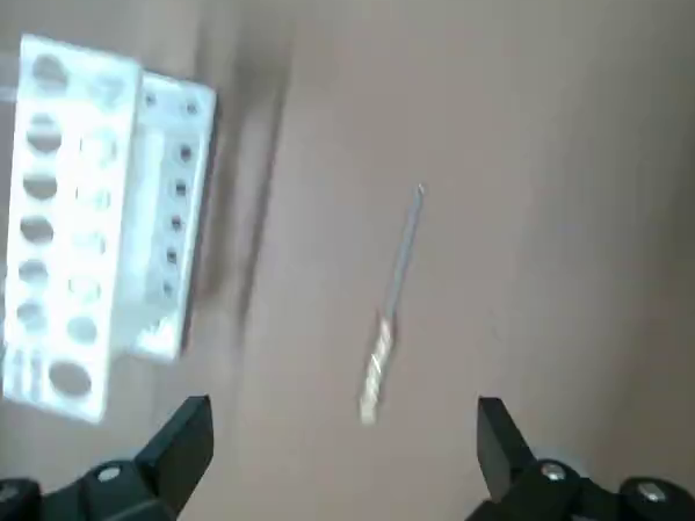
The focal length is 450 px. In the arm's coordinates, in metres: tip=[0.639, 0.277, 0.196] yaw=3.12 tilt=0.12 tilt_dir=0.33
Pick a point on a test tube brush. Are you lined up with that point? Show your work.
Test tube brush: at (391, 305)
Spot straight below the gripper: (391, 276)
Offset right in the image ≈ 0.000 m
Offset up in the image ≈ -0.024 m
Image right, in the arm's axes = (cos(yaw), sin(yaw)) = (cos(3.12), sin(3.12)) = (-1.000, 0.022)
Image up, in the arm's axes = (-sin(yaw), cos(yaw)) = (-0.022, -1.000)
Move = offset right × image right + offset up × image up = 0.000 × (-1.000, 0.022) + (-0.024) × (-0.022, -1.000) = (0.001, 0.024) m
Target = tip + move = (0.639, 0.277) + (0.001, 0.024) = (0.640, 0.301) m
Distance to move = √(0.001² + 0.024²) = 0.024 m
Lined up (within 0.02 m)? 0.024 ≥ 0.02, so no
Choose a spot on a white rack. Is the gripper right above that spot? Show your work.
White rack: at (93, 214)
Spot straight below the gripper: (391, 276)
Offset right in the image ≈ -0.168 m
Offset up in the image ≈ 0.055 m
Image right, in the arm's axes = (cos(yaw), sin(yaw)) = (cos(3.12), sin(3.12)) = (-1.000, 0.022)
Image up, in the arm's axes = (-sin(yaw), cos(yaw)) = (-0.022, -1.000)
Move = offset right × image right + offset up × image up = -0.168 × (-1.000, 0.022) + 0.055 × (-0.022, -1.000) = (0.167, -0.059) m
Target = tip + move = (0.639, 0.277) + (0.167, -0.059) = (0.806, 0.218) m
Distance to move = √(0.167² + (-0.059)²) = 0.177 m
Lined up (within 0.02 m)? 0.177 ≥ 0.02, so no
